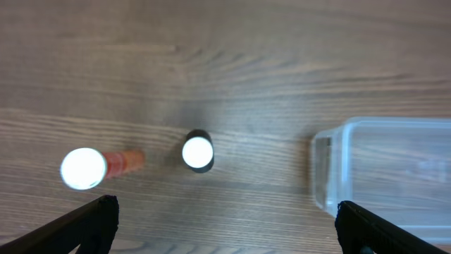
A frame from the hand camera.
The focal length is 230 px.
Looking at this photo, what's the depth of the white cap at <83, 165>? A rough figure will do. 19 cm
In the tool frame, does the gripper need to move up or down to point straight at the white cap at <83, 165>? down
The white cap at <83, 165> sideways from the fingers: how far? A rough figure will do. 12 cm left
